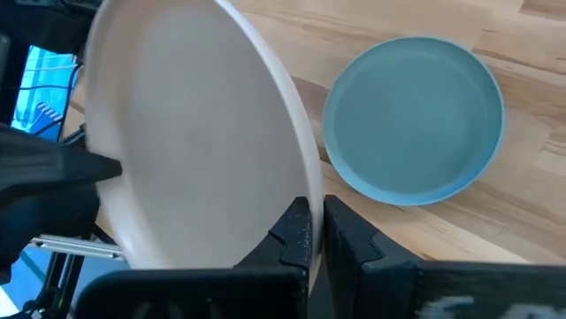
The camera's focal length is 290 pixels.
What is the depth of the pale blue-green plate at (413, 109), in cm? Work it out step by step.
True size ~ 18.6 cm
Edges: (413, 37), (413, 204)
Size in pixels = 204 - 37 = 167 px
Depth = focal length * true size / size in pixels = 290 * 18.6 / 167 = 32.3 cm
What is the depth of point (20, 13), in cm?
36.5
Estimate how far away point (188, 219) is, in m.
0.18
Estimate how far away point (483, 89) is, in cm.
29.3
